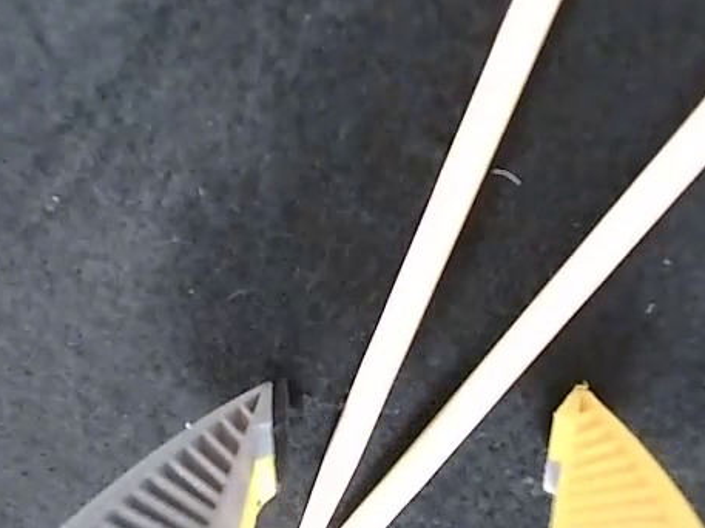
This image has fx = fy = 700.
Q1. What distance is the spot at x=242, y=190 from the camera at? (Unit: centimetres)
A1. The camera is 10.8 centimetres from the spot at x=242, y=190.

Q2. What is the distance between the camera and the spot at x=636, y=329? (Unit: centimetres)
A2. 10.8 centimetres, roughly.

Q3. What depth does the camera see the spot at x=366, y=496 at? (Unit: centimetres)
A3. 12.3 centimetres or so.

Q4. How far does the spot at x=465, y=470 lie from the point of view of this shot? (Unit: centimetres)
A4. 11.9 centimetres from the camera.

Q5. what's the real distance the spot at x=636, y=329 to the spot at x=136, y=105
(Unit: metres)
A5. Approximately 0.083 metres.

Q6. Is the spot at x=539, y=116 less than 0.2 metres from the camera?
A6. Yes

